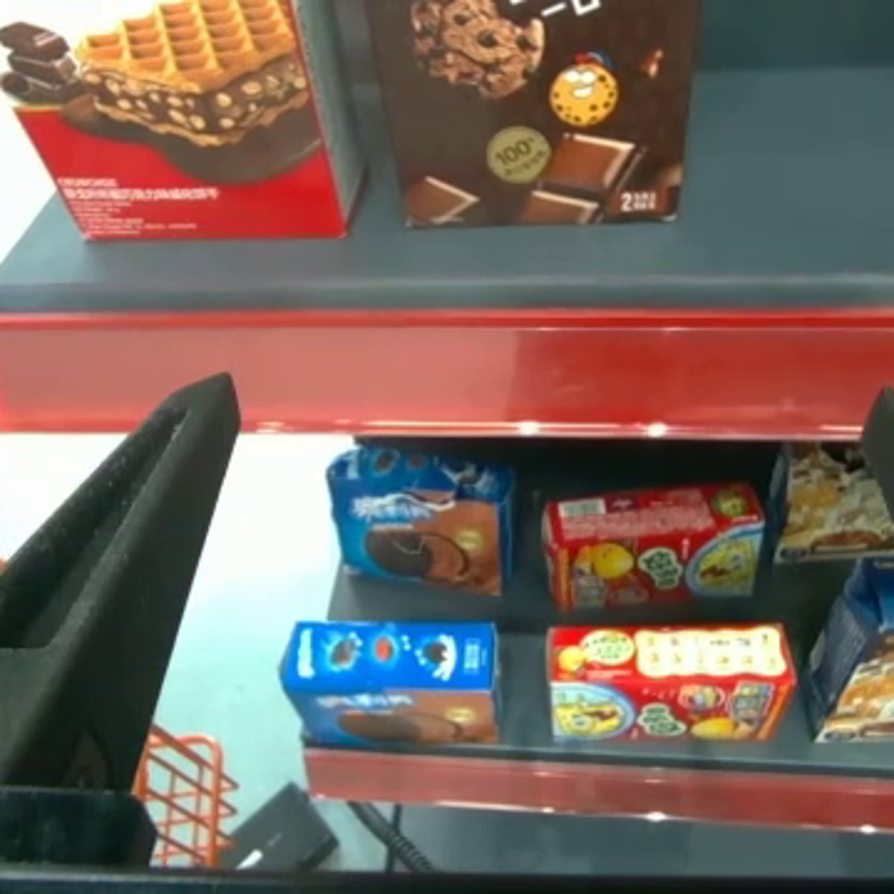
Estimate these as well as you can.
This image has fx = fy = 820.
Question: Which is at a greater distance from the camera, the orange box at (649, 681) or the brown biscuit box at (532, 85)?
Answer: the orange box

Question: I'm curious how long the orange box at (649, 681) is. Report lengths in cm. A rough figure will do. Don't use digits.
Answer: fifteen centimetres

